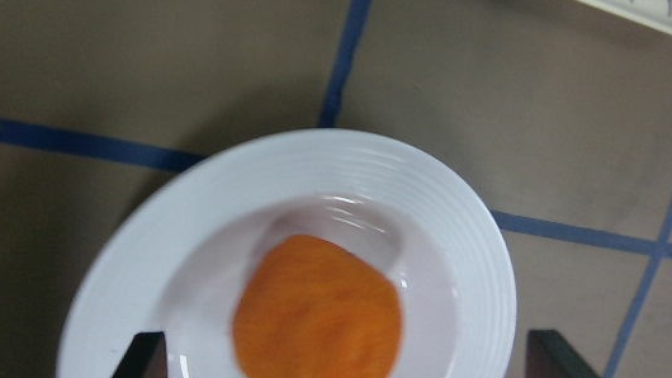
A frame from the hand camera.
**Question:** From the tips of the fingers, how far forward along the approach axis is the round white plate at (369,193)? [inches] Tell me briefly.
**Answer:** Approx. 4.3 inches.

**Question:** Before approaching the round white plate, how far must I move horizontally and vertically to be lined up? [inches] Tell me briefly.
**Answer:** 0.8 inches to the right and 0.7 inches up.

